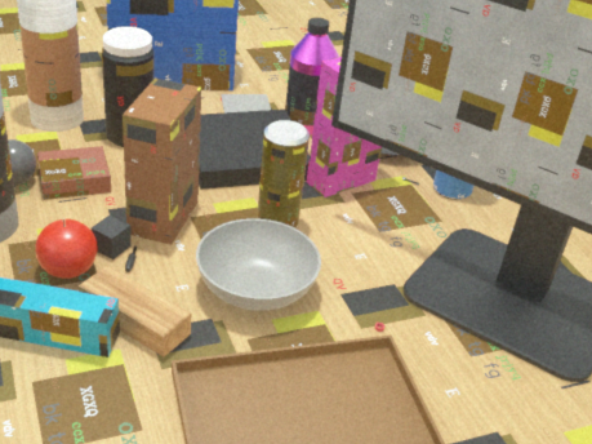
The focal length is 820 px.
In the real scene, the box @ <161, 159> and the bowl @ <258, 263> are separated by 0.167 metres, point to point.
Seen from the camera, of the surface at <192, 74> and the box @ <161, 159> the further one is the surface at <192, 74>.
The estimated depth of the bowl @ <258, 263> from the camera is 0.961 metres.
